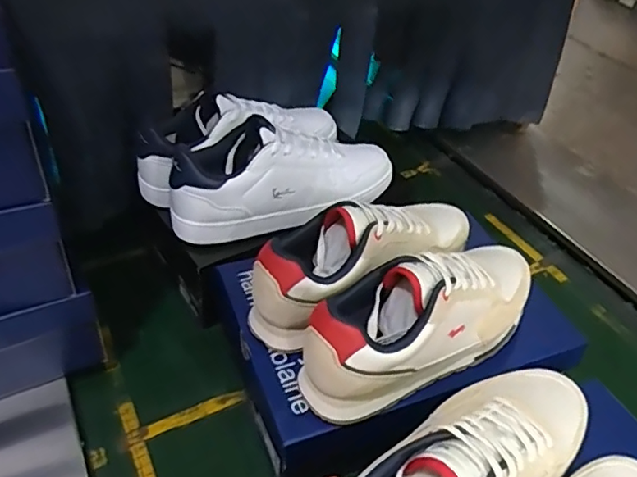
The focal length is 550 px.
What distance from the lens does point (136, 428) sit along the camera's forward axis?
1.967ft

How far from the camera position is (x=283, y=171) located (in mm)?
656

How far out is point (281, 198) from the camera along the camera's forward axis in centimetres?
66.7

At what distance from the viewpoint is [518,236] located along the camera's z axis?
0.90 meters

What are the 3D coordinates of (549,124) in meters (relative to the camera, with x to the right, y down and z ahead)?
(1.025, -0.508, 2.429)

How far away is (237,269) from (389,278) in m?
0.20

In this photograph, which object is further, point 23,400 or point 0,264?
point 23,400

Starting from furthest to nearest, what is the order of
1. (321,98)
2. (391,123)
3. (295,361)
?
(391,123)
(321,98)
(295,361)

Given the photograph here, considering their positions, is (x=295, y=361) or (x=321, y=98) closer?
(x=295, y=361)

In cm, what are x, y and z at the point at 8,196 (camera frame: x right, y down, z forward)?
(-25.3, -3.5, 44.7)

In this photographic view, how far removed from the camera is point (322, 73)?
2.782 feet

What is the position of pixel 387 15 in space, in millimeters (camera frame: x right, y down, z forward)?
(104, -336, 823)

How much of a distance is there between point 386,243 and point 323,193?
172 mm

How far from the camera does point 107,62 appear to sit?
26.11 inches

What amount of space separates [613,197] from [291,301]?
2.908ft

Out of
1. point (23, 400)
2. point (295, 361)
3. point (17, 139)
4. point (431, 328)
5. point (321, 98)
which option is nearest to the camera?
point (17, 139)

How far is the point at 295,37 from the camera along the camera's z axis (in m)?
0.76

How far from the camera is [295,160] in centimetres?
66.3

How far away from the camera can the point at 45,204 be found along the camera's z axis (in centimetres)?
46.7

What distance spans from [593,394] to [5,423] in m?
0.62

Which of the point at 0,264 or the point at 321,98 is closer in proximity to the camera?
the point at 0,264

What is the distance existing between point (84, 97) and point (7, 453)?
444 millimetres

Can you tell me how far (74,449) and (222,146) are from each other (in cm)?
42.0
